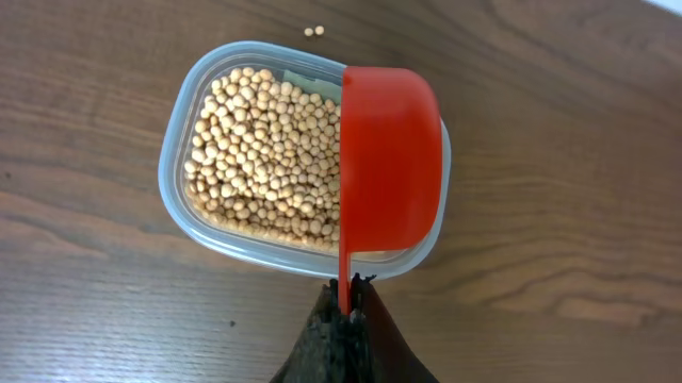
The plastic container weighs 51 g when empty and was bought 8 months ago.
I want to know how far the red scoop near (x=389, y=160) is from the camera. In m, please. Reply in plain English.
Roughly 0.092 m.
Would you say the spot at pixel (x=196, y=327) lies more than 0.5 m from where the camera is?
No
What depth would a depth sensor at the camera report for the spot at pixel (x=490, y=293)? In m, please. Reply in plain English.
The depth is 0.299 m.
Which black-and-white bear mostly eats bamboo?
The giant panda
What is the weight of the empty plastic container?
51 g
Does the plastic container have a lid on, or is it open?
Open
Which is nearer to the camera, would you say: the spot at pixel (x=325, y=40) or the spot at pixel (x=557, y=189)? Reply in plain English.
The spot at pixel (x=325, y=40), it seems.
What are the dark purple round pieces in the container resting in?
They're beige, not purple; a plastic container.
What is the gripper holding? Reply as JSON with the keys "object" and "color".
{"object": "scoop", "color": "red"}
